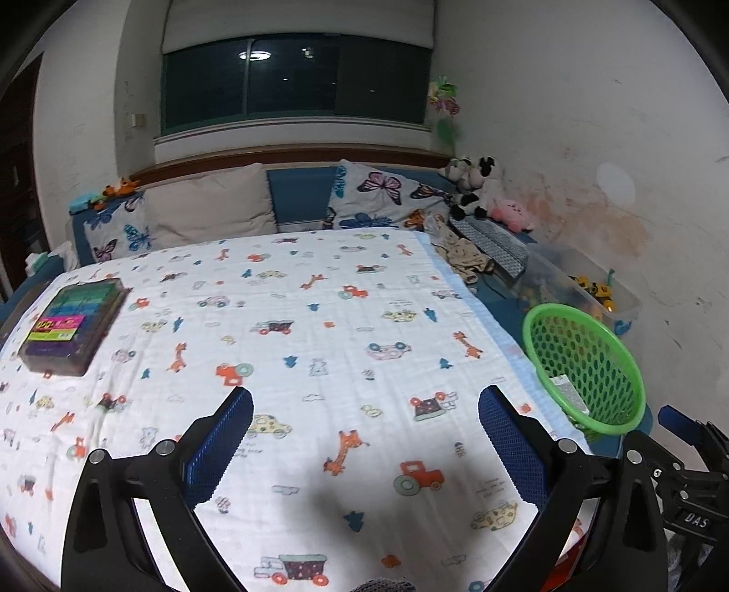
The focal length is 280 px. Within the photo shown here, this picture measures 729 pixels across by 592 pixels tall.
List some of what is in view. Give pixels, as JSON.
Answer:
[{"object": "colourful label", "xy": [72, 328]}]

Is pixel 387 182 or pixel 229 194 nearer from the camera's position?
pixel 229 194

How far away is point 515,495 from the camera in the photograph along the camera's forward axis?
0.19 metres

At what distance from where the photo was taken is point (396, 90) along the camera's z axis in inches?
65.47

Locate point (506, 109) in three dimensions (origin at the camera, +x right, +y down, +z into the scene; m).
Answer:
(0.753, -1.056, 1.050)

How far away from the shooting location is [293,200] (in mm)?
1208

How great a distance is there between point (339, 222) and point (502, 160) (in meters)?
0.93

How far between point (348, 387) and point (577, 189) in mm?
1180

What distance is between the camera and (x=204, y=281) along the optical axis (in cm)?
43.3

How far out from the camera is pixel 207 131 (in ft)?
4.65

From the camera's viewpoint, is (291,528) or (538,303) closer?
(291,528)

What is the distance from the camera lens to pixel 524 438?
2.75 inches

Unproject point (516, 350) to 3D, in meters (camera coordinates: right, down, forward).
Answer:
(0.208, 0.055, 0.340)

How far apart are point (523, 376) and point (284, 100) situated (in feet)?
7.07

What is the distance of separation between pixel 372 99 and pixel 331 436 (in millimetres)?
2223

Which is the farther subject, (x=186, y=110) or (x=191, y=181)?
(x=186, y=110)

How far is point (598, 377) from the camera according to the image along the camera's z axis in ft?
1.29

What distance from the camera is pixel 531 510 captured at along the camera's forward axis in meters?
0.17
